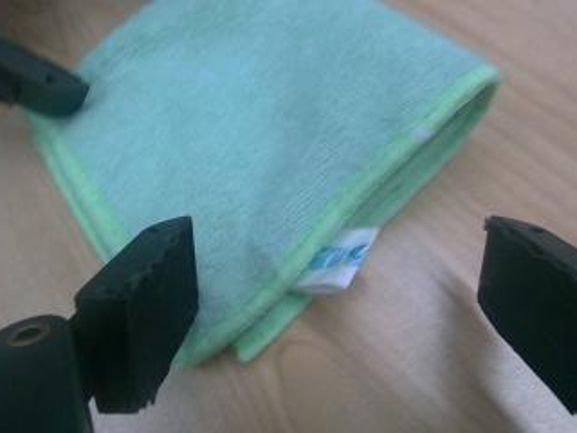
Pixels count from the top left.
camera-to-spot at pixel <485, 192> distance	12 cm
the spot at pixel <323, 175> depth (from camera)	9 cm
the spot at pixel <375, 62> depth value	11 cm
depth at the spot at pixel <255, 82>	11 cm
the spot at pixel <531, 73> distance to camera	14 cm
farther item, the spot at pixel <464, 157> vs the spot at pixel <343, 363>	the spot at pixel <464, 157>
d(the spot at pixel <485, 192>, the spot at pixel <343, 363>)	7 cm
